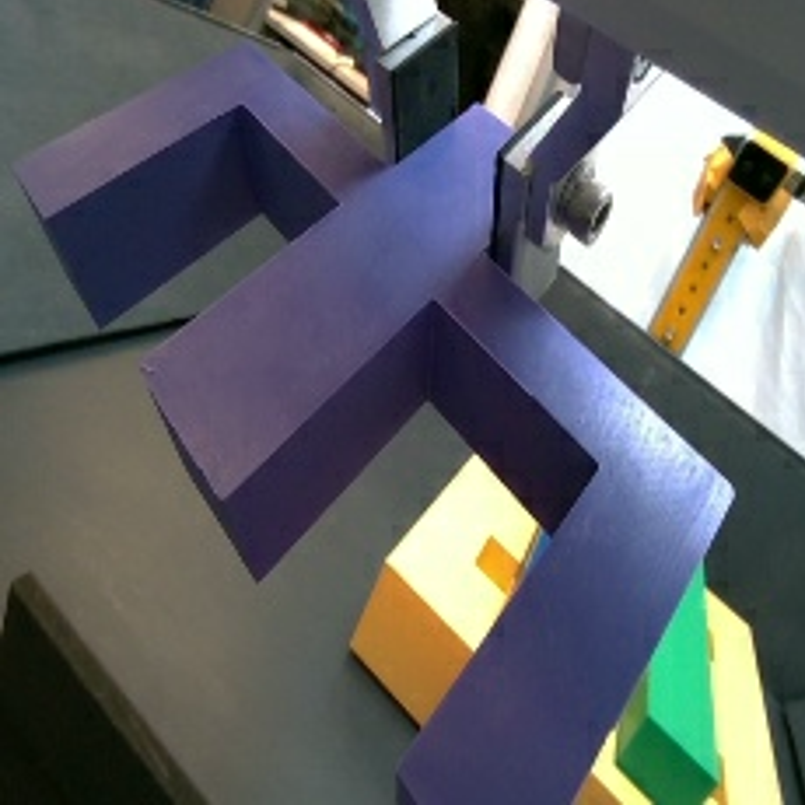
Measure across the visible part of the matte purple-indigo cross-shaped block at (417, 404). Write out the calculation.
Real size ≈ 9.5 cm
Edge pixels: (226, 524), (550, 322)
Size in the image = sqrt((550 - 226)^2 + (524 - 322)^2) = 382 px
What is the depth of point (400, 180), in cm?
18.2
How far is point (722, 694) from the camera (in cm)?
34.7
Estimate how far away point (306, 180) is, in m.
0.187
